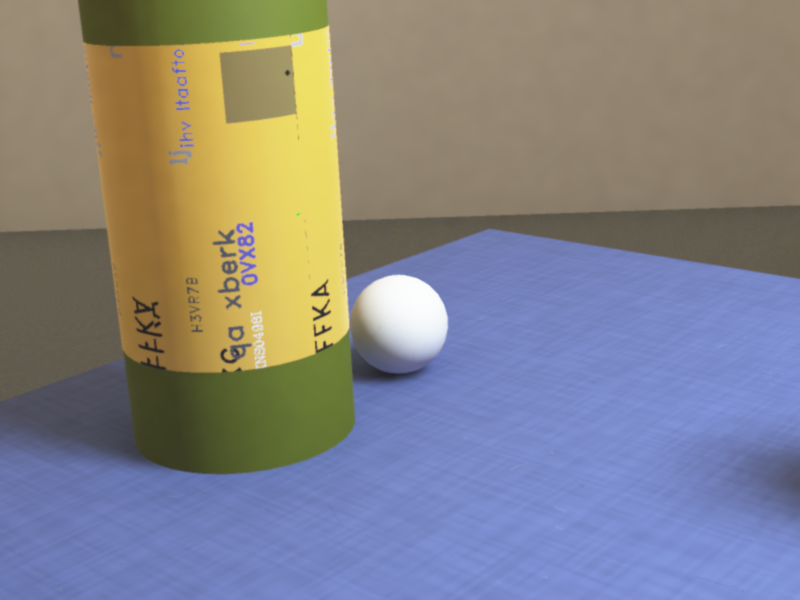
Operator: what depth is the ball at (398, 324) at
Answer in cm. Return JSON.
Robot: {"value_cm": 50.8}
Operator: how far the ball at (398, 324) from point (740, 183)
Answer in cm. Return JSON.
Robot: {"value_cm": 337.6}
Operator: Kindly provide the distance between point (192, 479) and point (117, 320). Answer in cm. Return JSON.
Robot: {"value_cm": 259.9}
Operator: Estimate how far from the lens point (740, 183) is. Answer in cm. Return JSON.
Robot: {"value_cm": 369.9}
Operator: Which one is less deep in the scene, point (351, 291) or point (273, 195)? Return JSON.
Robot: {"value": "point (273, 195)"}
